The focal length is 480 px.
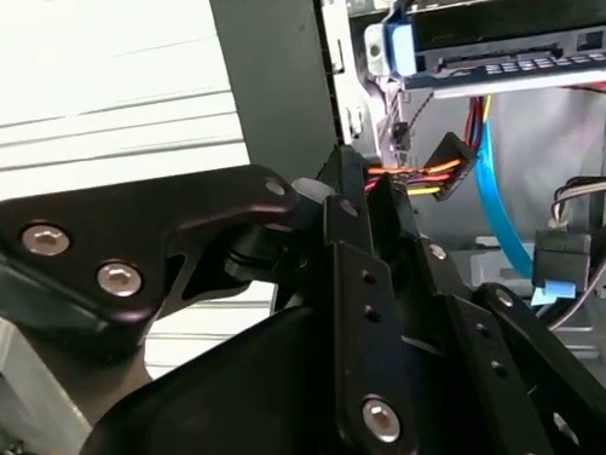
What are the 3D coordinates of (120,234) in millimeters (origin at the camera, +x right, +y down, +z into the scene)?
(-30, 1, 80)

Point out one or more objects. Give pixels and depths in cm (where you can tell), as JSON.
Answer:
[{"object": "disk", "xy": [508, 44], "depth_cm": 15.5}, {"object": "light blue cable", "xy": [498, 208]}]

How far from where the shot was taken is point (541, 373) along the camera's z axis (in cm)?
10.1

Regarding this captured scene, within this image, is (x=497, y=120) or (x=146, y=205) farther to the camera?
(x=497, y=120)

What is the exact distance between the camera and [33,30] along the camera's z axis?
0.382 meters

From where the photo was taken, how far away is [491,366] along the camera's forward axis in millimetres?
84

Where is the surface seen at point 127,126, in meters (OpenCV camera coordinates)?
(-0.145, -0.084, 0.401)

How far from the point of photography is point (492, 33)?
15.5 centimetres

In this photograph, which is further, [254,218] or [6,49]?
[6,49]

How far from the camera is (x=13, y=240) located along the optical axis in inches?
2.75

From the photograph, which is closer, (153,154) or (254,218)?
(254,218)

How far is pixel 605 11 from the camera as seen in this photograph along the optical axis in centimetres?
14.3

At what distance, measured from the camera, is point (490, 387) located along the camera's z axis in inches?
3.05

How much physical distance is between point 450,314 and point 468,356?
13 mm

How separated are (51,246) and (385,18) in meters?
0.132

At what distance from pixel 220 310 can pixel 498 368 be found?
1.353ft

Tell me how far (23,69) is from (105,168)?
102 millimetres

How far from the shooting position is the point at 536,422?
0.075 m
